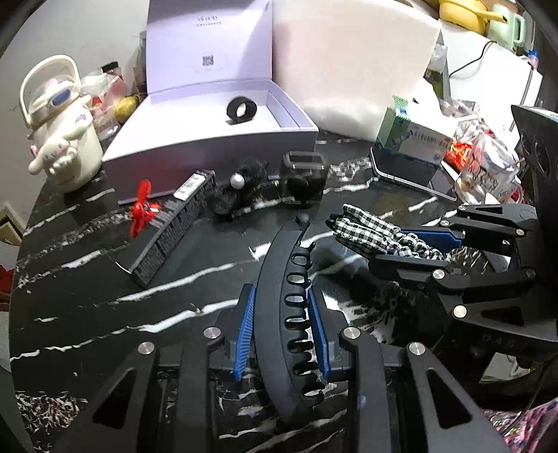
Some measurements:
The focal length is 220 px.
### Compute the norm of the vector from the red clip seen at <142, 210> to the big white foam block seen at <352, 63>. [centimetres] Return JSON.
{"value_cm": 32.8}

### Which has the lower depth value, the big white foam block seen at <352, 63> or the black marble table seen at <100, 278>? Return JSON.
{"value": "black marble table"}

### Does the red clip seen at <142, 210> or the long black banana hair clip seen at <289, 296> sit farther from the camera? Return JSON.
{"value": "red clip"}

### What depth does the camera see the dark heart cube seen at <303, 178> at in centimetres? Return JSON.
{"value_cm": 18.8}

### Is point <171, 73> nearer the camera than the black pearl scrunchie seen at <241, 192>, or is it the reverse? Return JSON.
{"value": "black pearl scrunchie seen at <241, 192>"}

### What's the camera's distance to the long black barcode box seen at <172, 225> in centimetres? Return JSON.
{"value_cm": 16.2}

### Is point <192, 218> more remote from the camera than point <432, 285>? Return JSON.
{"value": true}

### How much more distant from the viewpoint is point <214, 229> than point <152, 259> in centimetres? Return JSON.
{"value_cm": 4.1}

